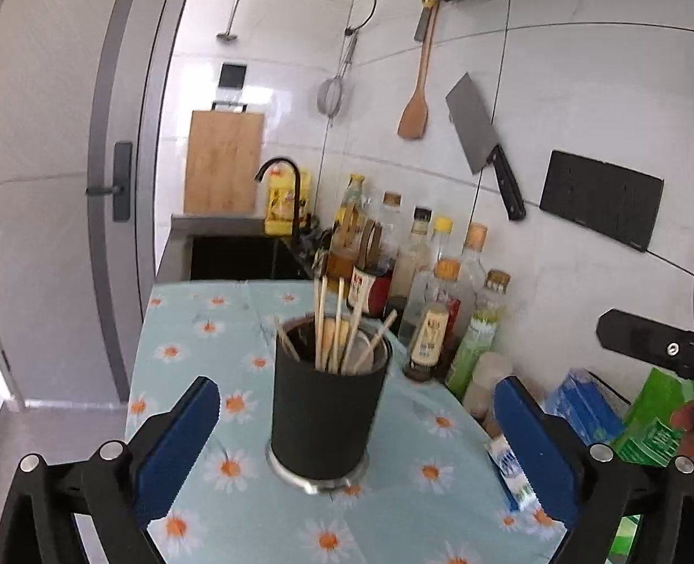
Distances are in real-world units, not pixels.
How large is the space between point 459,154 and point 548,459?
59.0cm

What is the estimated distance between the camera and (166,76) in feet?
2.846

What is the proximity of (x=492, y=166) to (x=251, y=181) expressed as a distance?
33.73 inches

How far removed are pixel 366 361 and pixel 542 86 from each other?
0.459 m

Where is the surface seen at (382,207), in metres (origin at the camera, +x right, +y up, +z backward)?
(0.071, 0.148, -0.666)

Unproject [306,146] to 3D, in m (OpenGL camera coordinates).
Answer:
(-0.151, 0.490, -1.166)

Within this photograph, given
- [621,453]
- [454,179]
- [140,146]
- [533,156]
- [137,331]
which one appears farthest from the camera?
[137,331]

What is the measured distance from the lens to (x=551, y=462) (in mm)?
66

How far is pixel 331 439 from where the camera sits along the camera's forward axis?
29.1 cm

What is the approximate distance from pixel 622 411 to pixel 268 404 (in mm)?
444

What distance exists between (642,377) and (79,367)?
1.765 metres

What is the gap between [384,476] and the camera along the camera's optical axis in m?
0.346

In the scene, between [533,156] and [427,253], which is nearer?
[533,156]

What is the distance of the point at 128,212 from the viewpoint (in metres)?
1.007

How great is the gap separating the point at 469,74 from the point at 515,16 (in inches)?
5.98

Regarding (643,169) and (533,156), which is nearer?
(643,169)

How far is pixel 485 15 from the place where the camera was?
0.455 m

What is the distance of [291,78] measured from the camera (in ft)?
3.386

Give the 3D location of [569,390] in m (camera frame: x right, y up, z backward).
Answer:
(0.276, -0.135, -0.344)

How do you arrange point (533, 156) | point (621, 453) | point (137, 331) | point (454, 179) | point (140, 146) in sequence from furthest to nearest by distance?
point (137, 331) > point (140, 146) > point (454, 179) > point (533, 156) > point (621, 453)

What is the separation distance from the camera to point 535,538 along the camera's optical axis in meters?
0.257

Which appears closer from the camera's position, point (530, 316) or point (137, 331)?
point (530, 316)

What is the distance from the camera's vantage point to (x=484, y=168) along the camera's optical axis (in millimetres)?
515
